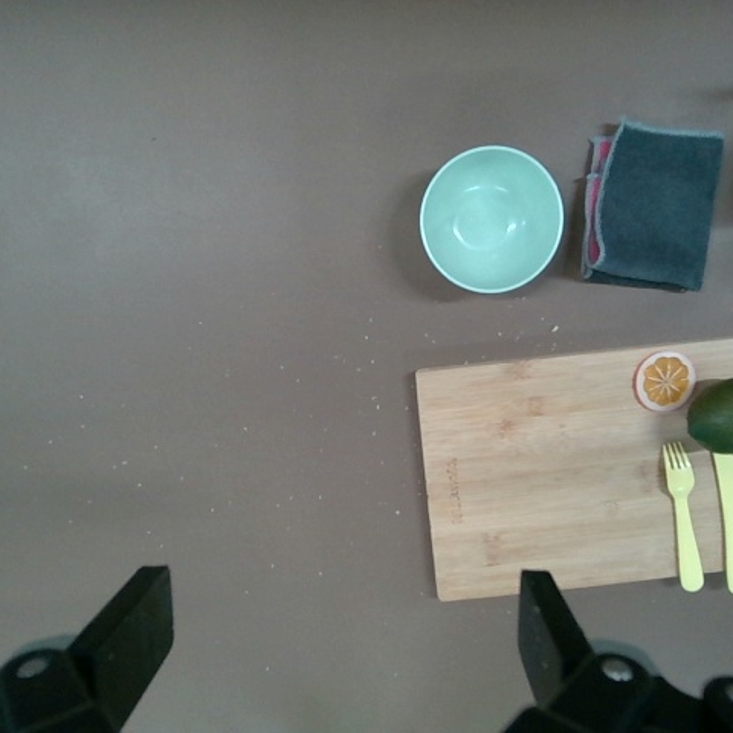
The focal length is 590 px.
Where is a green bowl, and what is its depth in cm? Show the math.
Location: (494, 205)
Edge pixels: (491, 147), (491, 292)
Span in the image = 292 - 147 = 145 px
Real span ≈ 12.0 cm
Depth = focal length · real span / span in the image = 590 · 12.0 / 145 = 48.8 cm
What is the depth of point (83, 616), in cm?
61.4
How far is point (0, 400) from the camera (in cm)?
57.6
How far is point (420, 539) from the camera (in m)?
0.599
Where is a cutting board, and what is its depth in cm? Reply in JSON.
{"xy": [544, 474], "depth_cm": 57.2}
